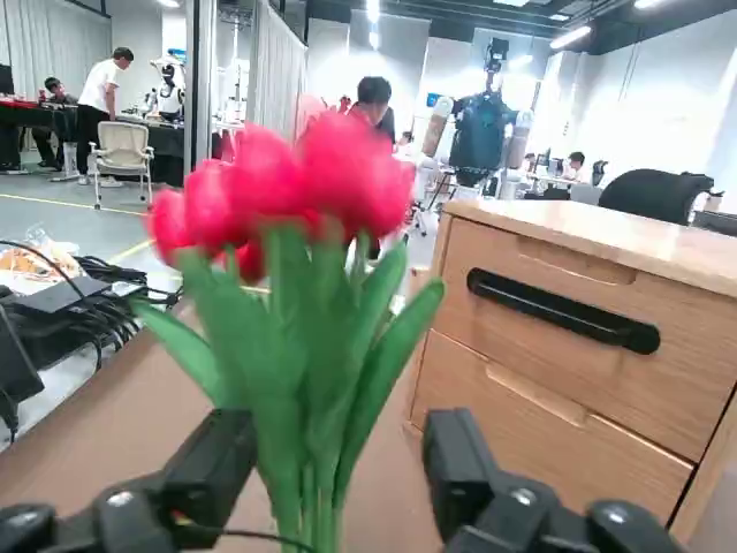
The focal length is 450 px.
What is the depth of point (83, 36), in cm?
604.2
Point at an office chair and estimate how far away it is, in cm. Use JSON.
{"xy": [123, 152], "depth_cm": 466.2}
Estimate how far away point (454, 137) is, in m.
2.34
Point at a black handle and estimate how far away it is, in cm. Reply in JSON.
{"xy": [562, 312], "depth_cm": 43.5}
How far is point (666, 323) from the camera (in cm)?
38.6
